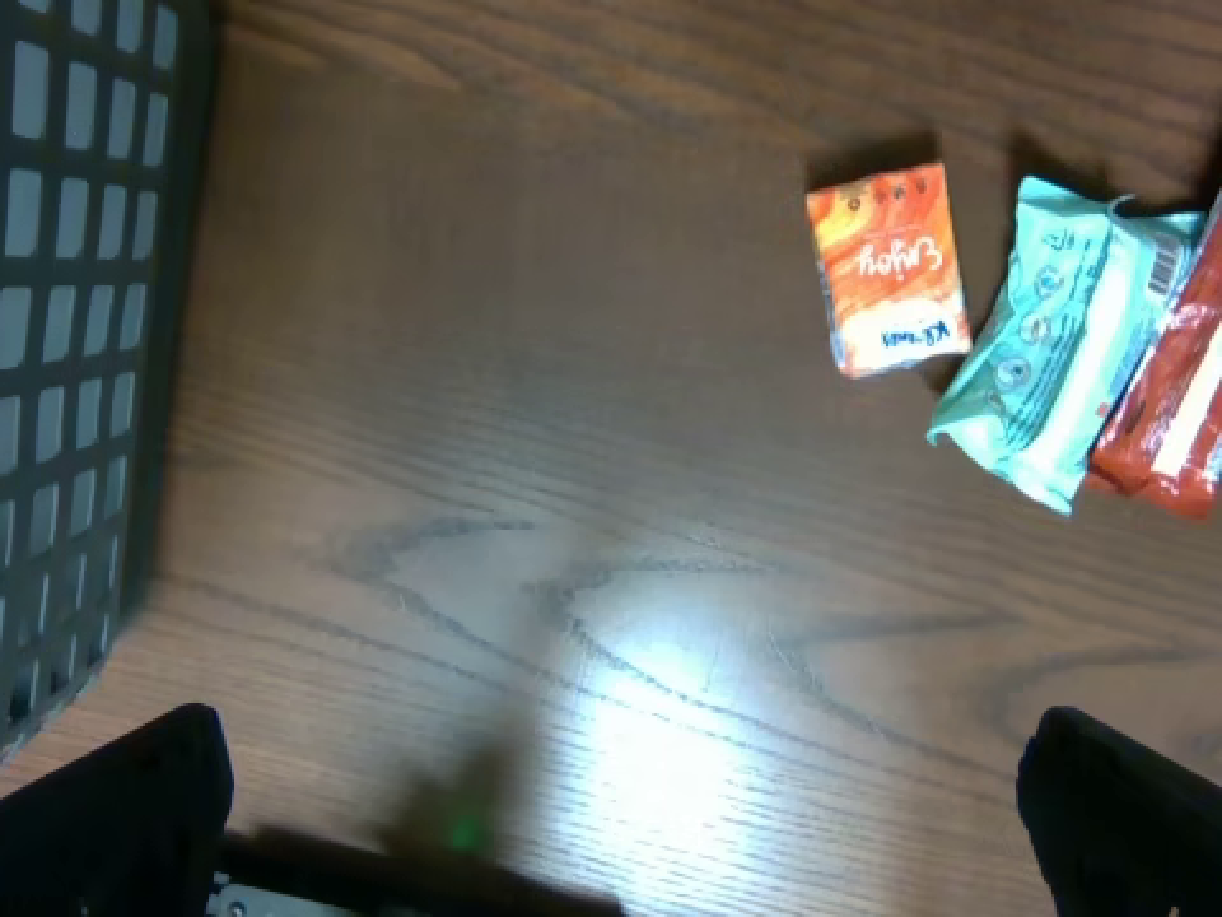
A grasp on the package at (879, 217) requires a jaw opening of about 5.0 cm.
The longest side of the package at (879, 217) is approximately 7.3 cm.
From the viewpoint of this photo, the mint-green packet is 30.2 cm away.
